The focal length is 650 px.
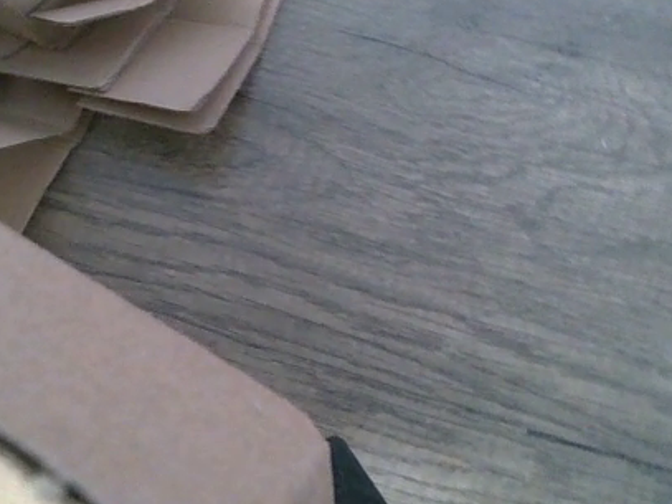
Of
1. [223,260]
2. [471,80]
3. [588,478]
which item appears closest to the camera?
[588,478]

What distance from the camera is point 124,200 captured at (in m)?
0.252

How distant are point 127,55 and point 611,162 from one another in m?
0.196

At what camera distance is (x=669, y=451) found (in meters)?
0.224

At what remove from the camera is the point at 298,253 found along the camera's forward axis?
0.246 metres

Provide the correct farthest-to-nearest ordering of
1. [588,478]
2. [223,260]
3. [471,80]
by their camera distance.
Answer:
[471,80] > [223,260] > [588,478]

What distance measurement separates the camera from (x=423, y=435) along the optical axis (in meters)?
0.225

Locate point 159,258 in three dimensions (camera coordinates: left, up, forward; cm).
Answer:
(6.8, -0.2, 24.4)

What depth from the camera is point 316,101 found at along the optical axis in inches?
10.56

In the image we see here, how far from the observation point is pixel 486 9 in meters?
0.285

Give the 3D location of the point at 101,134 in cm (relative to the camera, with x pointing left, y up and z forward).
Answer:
(9.9, 4.9, 26.2)

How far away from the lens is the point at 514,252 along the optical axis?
0.812ft

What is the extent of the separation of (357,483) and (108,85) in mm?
207

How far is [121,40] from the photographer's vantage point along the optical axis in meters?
0.255

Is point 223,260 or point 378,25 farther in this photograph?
point 378,25

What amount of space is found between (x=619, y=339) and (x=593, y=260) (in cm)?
3.0

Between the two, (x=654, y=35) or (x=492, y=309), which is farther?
(x=654, y=35)

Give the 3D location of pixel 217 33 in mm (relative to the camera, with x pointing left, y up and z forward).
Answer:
(50, 92, 267)

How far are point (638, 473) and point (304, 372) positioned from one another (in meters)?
0.115

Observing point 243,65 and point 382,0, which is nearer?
point 243,65

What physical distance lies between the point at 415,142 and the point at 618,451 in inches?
5.22

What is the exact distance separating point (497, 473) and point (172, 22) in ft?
0.717

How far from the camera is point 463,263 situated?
24.6cm
